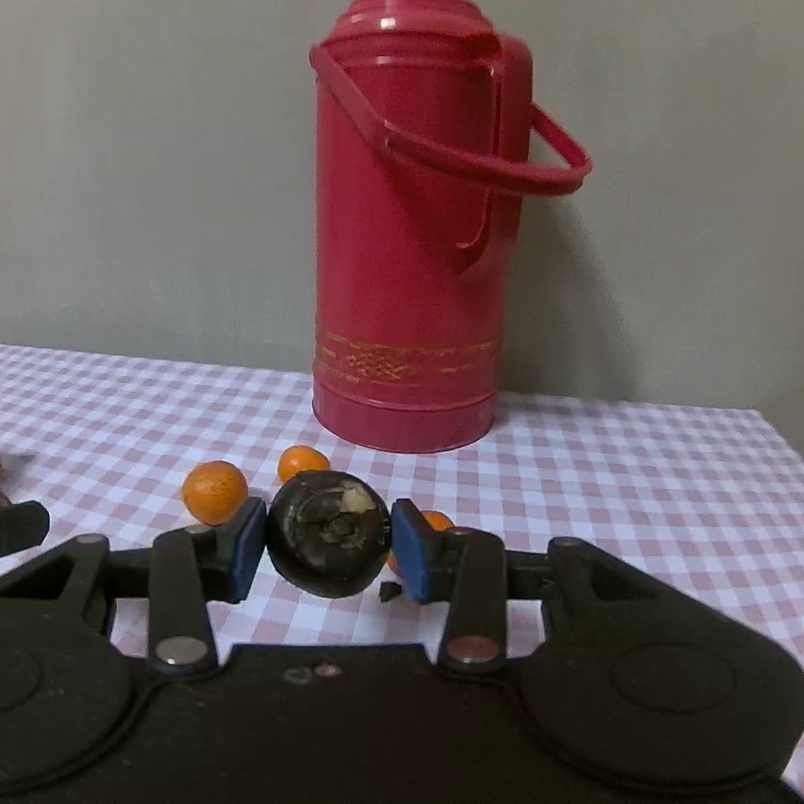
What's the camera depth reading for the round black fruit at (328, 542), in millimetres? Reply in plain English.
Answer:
In camera coordinates, the round black fruit at (328, 542) has a depth of 125 millimeters.
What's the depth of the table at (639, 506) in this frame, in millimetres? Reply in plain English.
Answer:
Relative to the camera, the table at (639, 506) sits at a depth of 279 millimeters.
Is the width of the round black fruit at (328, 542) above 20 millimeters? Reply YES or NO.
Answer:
YES
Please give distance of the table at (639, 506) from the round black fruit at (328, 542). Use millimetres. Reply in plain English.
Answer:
distance from the table at (639, 506) to the round black fruit at (328, 542) is roughly 261 millimeters
